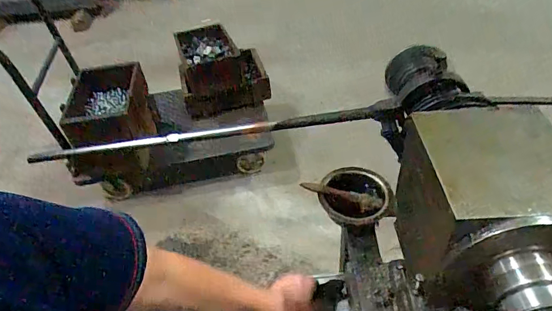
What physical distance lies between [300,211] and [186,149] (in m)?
0.57

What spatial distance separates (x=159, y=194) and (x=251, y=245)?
549 millimetres

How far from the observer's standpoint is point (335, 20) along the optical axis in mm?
398

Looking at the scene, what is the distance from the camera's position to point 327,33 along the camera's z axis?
1.386 feet

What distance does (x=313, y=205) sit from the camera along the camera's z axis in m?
1.77

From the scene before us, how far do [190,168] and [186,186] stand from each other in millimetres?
107

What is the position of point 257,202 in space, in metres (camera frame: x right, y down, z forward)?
(-0.084, 0.216, 1.792)

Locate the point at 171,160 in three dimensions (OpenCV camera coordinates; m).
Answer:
(-0.484, 0.022, 1.821)

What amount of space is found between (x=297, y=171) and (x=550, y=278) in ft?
5.02

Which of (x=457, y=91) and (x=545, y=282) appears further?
(x=457, y=91)

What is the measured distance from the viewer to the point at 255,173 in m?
1.94

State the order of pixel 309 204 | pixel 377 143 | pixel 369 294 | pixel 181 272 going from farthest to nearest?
1. pixel 309 204
2. pixel 377 143
3. pixel 369 294
4. pixel 181 272

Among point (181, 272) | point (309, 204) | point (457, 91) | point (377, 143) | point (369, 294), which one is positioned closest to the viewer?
point (181, 272)

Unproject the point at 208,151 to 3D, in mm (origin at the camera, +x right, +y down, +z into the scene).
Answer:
(-310, -20, 1815)

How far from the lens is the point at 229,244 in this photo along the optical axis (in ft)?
5.42

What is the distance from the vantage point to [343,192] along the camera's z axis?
0.74 metres

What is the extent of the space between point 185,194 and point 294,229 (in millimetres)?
546

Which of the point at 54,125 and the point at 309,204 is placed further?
the point at 309,204

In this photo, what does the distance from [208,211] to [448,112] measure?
137.6 cm

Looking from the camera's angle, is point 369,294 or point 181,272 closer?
point 181,272

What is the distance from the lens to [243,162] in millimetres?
1857

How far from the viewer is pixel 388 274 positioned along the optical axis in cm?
67.4

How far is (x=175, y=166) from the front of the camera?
76.46 inches
